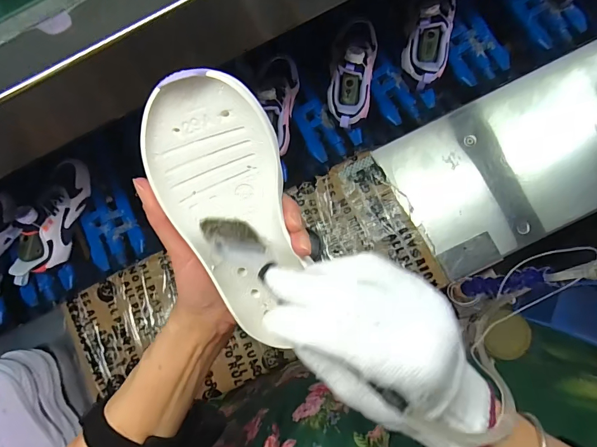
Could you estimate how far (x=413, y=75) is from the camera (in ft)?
2.04

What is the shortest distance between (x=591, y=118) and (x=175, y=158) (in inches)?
47.30

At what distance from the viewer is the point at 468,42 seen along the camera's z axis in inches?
25.73

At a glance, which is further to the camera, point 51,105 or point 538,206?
point 538,206

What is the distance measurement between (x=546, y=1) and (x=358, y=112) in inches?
15.45

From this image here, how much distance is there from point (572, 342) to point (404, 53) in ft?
3.77

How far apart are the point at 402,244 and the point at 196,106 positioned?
43.5cm

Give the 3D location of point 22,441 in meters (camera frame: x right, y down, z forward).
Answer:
(-0.385, 0.303, 0.532)

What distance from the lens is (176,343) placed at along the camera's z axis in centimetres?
29.3

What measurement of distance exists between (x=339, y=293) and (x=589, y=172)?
3.202ft

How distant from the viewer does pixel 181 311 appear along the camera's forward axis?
29.0cm

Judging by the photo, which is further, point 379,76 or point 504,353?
point 379,76

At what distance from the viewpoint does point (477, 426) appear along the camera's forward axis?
0.24 m

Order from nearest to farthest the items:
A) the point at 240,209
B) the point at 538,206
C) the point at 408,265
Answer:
the point at 240,209
the point at 408,265
the point at 538,206

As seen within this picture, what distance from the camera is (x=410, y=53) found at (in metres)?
0.61

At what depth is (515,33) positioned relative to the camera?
2.208 ft

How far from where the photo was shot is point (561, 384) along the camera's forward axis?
127.0cm

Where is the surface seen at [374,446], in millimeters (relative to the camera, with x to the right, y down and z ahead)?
(66, 193, 330)

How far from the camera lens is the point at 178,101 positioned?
22.0cm

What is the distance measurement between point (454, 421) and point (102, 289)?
0.57m

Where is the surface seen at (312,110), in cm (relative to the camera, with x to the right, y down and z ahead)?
(2.5, -19.6, 66.5)

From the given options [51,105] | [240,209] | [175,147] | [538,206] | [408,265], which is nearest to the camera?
[175,147]

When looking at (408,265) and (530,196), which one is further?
(530,196)
